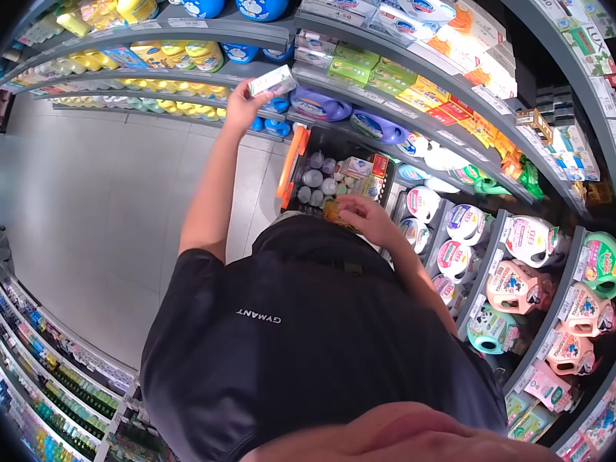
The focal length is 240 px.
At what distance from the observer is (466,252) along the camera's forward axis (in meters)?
0.928

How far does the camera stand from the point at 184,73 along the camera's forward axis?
0.603 m

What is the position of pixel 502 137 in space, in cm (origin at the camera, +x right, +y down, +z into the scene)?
(65.3, -31.6, 54.9)

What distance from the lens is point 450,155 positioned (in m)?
0.863

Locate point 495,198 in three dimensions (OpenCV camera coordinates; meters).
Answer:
(1.055, -0.180, 1.023)

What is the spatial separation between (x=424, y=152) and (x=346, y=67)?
1.973 ft

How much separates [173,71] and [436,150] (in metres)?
1.074

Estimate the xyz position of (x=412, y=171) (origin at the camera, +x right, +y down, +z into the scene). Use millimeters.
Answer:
(613, -353, 1270)

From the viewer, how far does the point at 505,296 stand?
631 millimetres

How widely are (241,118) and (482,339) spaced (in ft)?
3.508

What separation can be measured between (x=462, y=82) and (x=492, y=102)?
7.9 centimetres

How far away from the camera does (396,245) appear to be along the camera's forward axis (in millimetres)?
428

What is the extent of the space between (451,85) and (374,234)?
13.26 inches

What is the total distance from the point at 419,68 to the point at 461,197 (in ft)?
4.043

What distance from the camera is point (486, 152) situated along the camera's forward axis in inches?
24.36

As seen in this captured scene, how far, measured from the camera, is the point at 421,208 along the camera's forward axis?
1.306 m

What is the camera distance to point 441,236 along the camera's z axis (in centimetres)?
107.6

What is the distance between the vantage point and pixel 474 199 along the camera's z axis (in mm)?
1191
